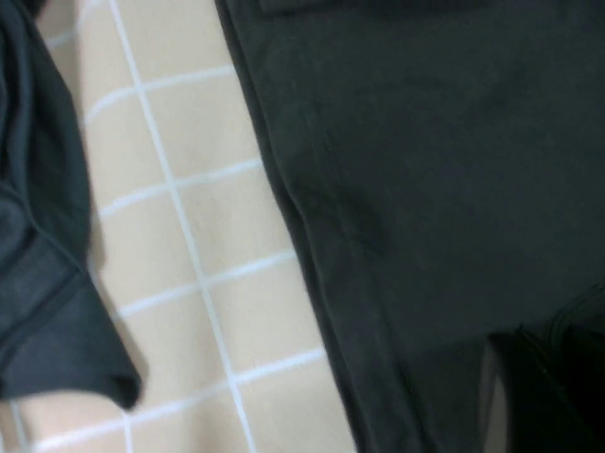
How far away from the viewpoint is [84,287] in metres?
0.225

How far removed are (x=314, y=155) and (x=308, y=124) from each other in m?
0.012

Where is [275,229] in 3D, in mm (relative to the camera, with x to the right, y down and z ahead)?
(-11, 1, 221)

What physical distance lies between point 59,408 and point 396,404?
13.3cm

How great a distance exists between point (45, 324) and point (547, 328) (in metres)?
0.189

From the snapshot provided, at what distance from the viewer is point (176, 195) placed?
0.749 feet

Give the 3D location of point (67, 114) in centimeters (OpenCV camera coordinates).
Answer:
(-9.2, -4.4, 23.0)

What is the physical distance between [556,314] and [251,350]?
0.372ft

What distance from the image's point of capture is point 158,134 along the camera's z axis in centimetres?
23.1

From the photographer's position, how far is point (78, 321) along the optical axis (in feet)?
0.732

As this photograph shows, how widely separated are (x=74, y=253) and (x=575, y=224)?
188 millimetres

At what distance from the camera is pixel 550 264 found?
0.202 m

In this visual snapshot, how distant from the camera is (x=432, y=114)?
0.694ft

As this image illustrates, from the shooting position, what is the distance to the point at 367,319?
0.686 ft

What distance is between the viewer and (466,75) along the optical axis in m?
0.210

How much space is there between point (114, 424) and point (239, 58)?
0.152 m

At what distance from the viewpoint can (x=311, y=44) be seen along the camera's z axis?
0.221 metres

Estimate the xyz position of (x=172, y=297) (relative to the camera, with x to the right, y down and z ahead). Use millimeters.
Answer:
(-51, 28, 225)
